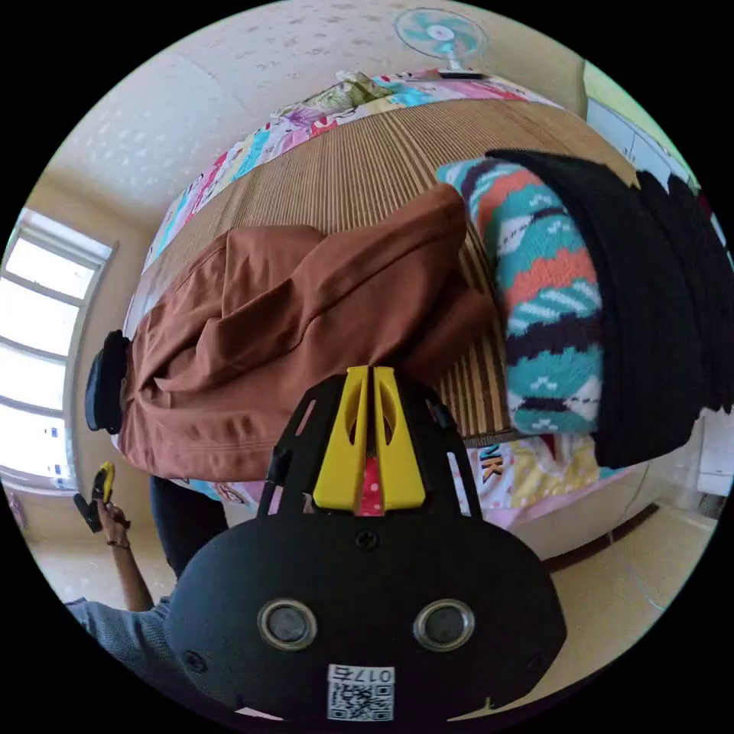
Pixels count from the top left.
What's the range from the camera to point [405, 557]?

0.040 m.

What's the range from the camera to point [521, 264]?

0.157 m.

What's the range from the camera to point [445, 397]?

0.235 m.

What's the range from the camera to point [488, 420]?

0.219 m.

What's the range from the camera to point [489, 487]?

0.202 m.

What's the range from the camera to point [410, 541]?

0.044 m.

